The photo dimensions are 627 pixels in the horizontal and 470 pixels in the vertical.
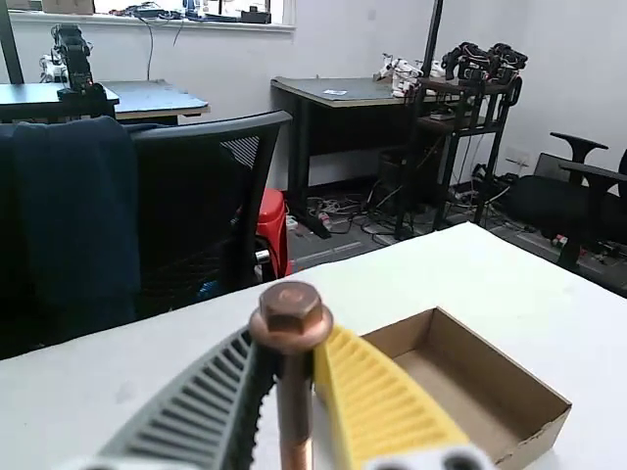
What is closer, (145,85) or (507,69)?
(145,85)

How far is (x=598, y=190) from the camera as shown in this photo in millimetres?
1638

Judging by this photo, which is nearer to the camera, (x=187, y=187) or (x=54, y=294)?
(x=54, y=294)

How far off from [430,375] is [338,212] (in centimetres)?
247.0

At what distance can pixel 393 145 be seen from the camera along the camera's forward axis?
305.1 cm

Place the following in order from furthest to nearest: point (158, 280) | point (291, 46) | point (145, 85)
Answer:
1. point (291, 46)
2. point (145, 85)
3. point (158, 280)

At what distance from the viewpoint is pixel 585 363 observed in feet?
1.57

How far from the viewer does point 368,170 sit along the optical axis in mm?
3178

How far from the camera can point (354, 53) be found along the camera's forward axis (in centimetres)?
272.9

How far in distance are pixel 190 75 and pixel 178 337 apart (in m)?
2.05

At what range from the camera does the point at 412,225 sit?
107.30 inches

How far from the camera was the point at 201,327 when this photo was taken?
0.51 m

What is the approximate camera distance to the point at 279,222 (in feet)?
5.61

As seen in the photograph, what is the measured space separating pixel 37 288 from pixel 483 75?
2201mm

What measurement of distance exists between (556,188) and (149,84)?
1.86 meters

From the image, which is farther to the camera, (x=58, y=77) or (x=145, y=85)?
(x=145, y=85)

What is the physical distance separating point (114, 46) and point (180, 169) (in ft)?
5.69

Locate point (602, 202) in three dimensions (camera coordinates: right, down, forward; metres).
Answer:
(1.088, -0.133, 1.680)

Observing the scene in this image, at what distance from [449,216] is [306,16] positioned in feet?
4.89

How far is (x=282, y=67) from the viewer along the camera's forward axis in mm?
2508

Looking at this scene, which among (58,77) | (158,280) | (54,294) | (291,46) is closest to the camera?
(54,294)

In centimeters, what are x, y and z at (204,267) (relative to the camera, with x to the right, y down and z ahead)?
(-21.1, 5.8, 84.4)

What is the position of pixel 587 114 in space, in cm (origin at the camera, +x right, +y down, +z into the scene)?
(150.8, -68.2, 245.3)
